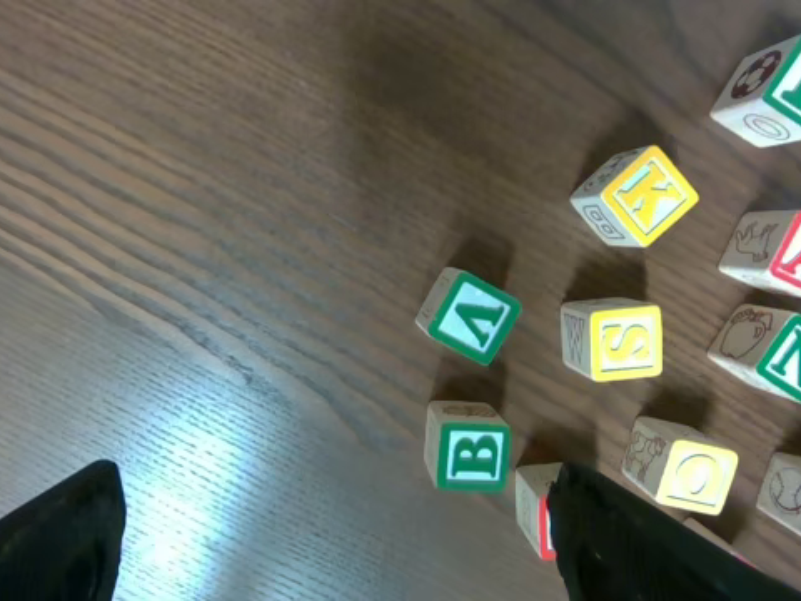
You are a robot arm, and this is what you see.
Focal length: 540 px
Query: To slide the green-edged cube seen at (x=468, y=316) away from the yellow block seen at (x=649, y=194), which way should I push it, left or right, from the camera's view?
Result: left
Query: In which direction, rightward or leftward from the camera, would a sideways sweep of the green-edged cube seen at (x=468, y=316) bring it into contact with the yellow block seen at (x=649, y=194)?
Result: rightward
